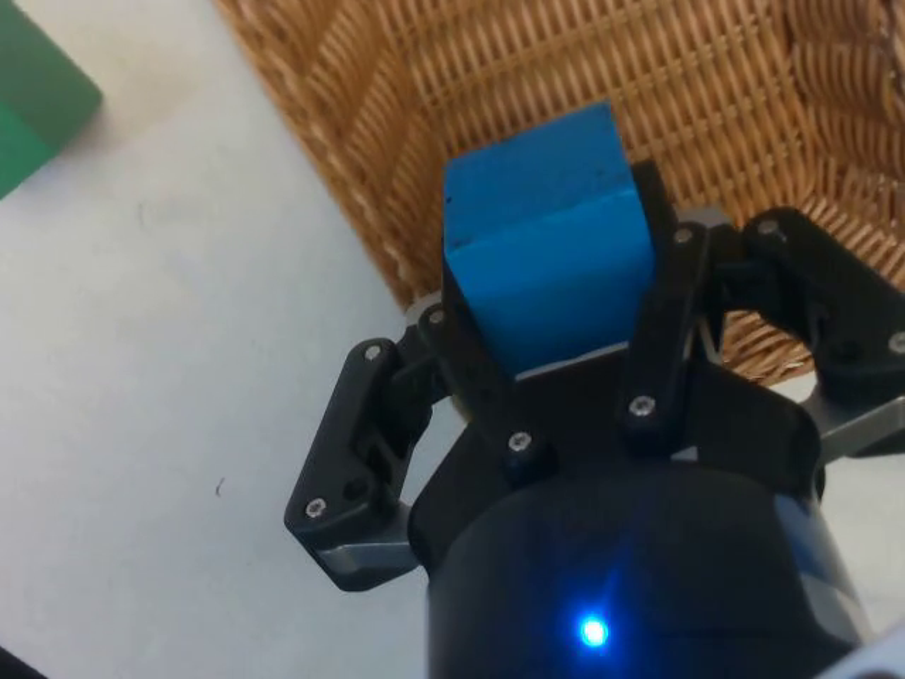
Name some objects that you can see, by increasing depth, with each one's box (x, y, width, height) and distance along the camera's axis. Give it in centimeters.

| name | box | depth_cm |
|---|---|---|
| green block | [0, 0, 102, 198] | 30.5 |
| brown wicker basket | [218, 0, 687, 382] | 32.0 |

